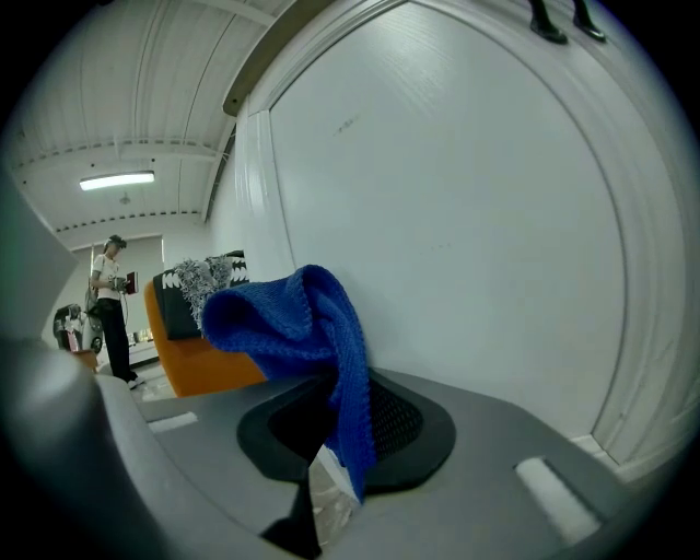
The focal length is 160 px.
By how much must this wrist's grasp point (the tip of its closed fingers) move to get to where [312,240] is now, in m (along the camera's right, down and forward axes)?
(-0.020, -0.083, 0.006)

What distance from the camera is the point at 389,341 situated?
0.089 metres

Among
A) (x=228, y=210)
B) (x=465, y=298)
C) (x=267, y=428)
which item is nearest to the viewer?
(x=267, y=428)

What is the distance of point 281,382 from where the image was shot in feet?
0.253

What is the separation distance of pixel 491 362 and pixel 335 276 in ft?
0.318

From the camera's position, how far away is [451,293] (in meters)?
0.066

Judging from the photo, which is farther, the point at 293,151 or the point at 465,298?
the point at 293,151

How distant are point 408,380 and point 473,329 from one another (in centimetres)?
4.3

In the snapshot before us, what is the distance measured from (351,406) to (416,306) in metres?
0.061

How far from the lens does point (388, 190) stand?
75 millimetres

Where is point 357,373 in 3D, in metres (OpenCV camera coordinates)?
(0.004, 0.048, 0.081)

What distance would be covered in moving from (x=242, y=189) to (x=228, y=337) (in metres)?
0.186

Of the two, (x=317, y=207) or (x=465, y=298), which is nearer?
(x=465, y=298)

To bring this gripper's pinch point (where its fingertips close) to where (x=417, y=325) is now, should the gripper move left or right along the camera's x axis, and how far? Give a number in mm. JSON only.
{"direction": "right", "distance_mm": 41}

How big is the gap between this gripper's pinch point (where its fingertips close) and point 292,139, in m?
0.182

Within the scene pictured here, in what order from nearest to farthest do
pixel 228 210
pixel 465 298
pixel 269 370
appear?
pixel 465 298 → pixel 269 370 → pixel 228 210

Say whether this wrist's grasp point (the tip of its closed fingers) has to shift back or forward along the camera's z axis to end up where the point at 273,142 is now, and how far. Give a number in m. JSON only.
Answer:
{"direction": "forward", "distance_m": 0.021}

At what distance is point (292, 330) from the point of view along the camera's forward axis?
0.087 meters

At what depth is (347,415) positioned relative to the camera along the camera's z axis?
0.073 metres

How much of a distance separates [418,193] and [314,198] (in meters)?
0.070

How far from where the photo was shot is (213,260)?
0.406 metres

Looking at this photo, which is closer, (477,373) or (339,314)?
(477,373)

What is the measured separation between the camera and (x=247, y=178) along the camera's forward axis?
0.162 meters

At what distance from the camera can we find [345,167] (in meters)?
0.087

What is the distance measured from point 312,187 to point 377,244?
0.217 ft

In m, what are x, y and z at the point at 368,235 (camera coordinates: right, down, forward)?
(0.010, -0.025, 0.086)

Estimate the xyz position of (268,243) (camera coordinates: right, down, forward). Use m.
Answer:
(-0.077, -0.038, 0.145)
